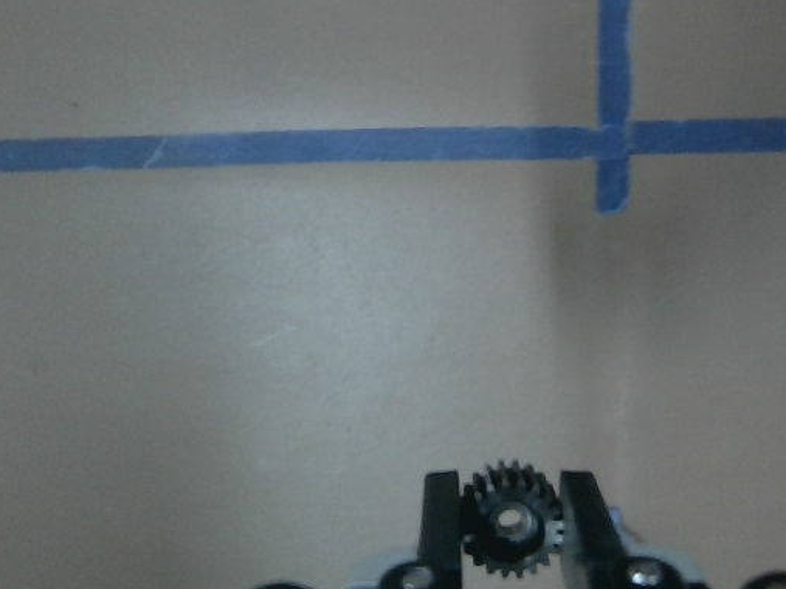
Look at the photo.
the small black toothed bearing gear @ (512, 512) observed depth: 157 millimeters
